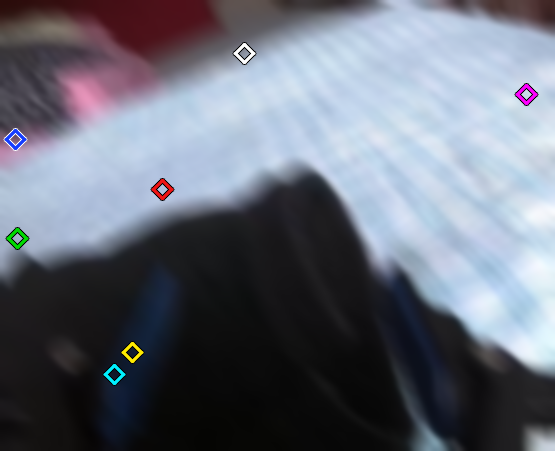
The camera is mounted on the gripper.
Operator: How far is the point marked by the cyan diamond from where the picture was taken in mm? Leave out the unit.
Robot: 72
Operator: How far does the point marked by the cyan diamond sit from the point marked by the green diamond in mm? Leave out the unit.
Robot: 525
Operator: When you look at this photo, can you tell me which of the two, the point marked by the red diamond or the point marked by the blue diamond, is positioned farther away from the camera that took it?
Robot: point marked by the blue diamond
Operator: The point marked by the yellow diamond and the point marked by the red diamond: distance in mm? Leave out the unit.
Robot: 392
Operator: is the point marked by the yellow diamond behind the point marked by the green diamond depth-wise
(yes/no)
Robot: No
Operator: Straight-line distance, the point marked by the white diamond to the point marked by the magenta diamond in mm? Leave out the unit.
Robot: 1574
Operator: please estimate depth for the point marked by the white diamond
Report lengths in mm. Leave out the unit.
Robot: 1715
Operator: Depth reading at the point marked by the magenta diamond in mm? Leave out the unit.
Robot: 328
